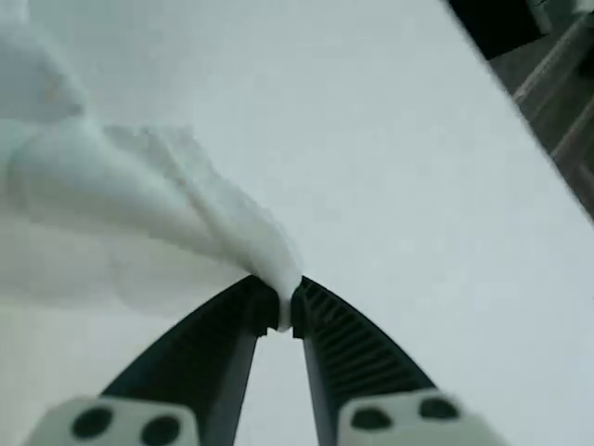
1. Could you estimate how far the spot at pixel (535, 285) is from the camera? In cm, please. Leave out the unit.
38.2
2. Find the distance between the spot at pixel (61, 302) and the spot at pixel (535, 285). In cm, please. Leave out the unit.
38.0
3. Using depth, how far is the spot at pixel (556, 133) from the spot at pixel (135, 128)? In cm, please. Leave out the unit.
155.2
